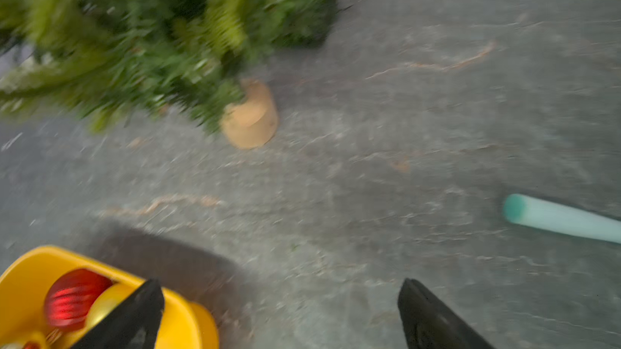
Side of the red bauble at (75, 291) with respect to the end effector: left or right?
Left
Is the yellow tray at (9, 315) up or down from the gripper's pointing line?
Down
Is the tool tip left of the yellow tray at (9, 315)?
No
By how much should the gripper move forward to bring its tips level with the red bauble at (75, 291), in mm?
107 millimetres
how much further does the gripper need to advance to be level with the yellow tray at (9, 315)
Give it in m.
0.104 metres
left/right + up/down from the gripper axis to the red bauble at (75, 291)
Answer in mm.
207 millimetres to the left, 145 millimetres down
